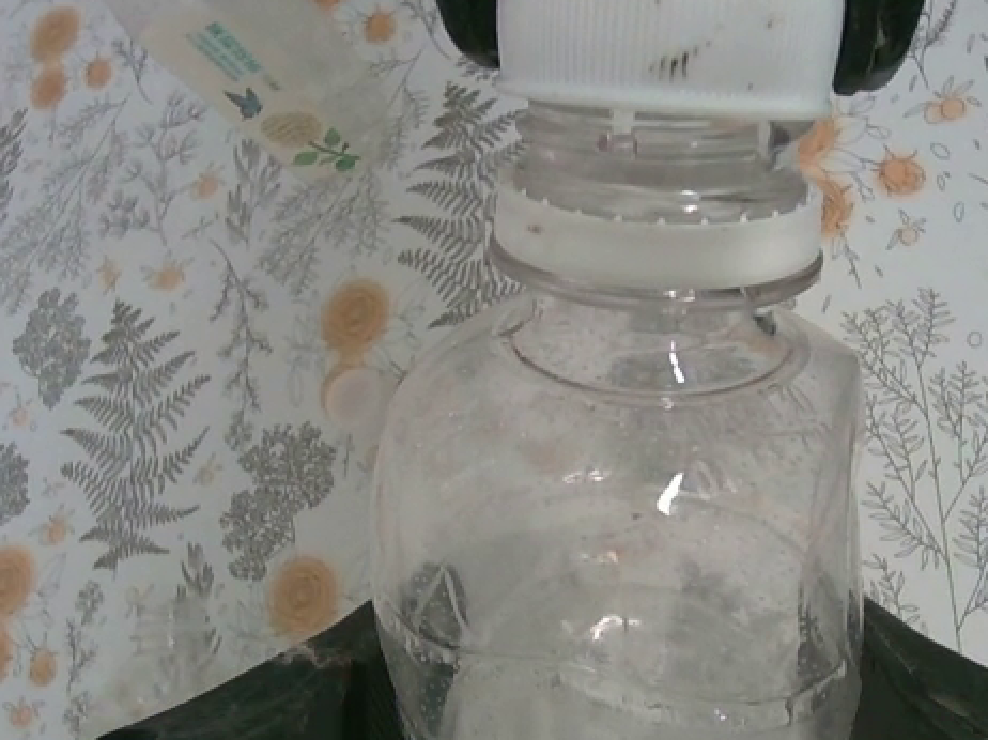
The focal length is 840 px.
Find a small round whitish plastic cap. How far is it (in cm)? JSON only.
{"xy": [702, 39], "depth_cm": 6.8}
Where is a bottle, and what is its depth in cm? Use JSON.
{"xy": [659, 390], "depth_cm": 9.1}
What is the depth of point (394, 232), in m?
0.442
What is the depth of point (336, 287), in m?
0.445
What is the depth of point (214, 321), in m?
0.463
